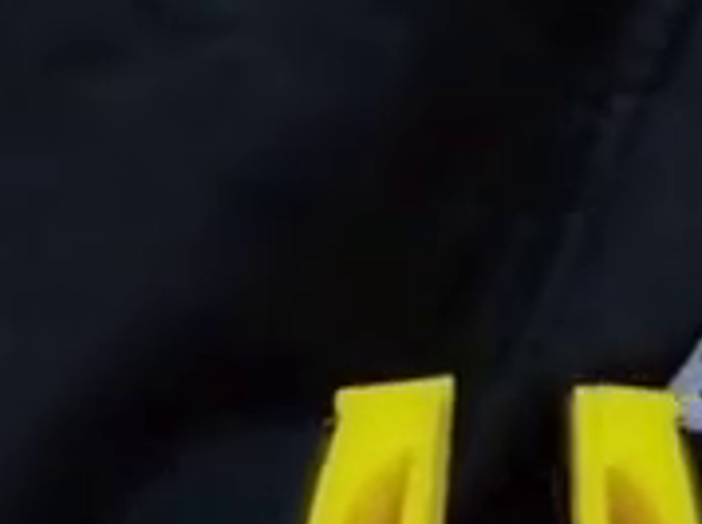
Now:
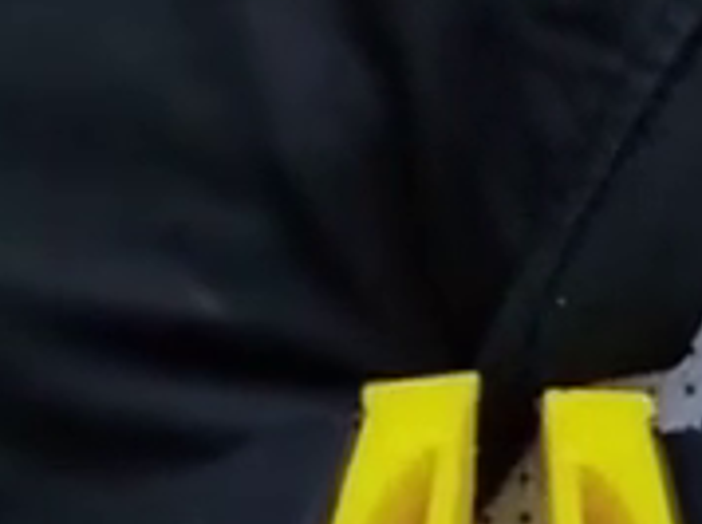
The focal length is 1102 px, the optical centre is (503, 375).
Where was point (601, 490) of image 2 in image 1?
moved
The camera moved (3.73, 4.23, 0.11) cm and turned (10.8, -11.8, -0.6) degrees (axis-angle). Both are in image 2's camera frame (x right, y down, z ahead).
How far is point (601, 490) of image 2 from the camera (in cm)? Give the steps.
In image 1: it moved, so can't triangulate
Estimated depth ≈ 10.6 cm
